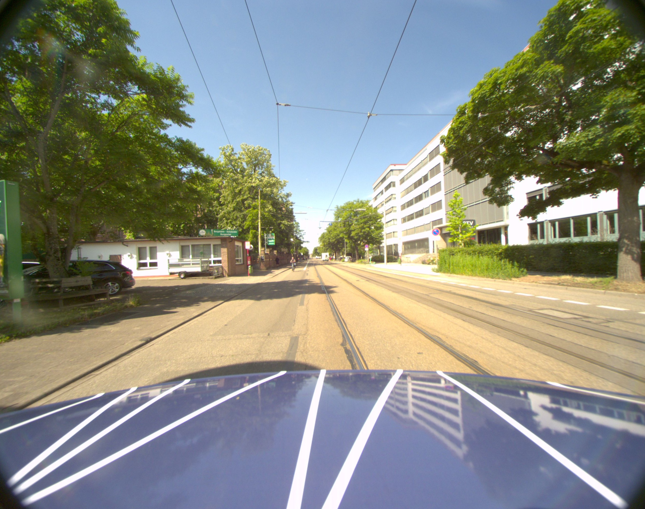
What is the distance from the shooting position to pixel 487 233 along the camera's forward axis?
3039 cm

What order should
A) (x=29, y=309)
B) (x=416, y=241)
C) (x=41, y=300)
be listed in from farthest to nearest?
(x=416, y=241) → (x=29, y=309) → (x=41, y=300)

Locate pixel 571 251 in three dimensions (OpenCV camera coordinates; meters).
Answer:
(13.41, -0.31, 12.26)

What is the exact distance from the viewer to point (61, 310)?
6.85 m

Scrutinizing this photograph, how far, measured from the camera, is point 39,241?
7.37 metres

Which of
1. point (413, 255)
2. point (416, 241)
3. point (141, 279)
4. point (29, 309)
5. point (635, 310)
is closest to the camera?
point (635, 310)

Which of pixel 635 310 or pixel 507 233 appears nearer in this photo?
pixel 635 310

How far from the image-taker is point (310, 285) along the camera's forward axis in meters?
13.3

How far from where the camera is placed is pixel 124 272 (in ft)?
34.8

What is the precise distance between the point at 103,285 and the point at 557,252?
76.5 feet

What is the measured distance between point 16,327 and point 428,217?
46526mm

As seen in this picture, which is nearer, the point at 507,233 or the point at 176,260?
the point at 176,260

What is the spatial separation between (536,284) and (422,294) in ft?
17.6

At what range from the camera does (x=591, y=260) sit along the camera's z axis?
1140 centimetres

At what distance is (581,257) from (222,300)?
1783 centimetres

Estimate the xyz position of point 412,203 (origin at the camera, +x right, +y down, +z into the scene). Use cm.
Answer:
(1903, -1155, 4871)

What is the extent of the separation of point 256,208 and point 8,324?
36138 mm

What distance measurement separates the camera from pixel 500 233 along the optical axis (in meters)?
29.5

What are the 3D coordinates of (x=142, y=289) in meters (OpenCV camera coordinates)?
(-10.36, 1.89, 12.98)

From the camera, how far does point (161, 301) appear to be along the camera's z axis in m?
9.11

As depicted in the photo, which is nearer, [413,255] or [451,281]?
[451,281]

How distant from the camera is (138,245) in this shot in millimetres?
18880

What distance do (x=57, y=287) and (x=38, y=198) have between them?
9.19ft
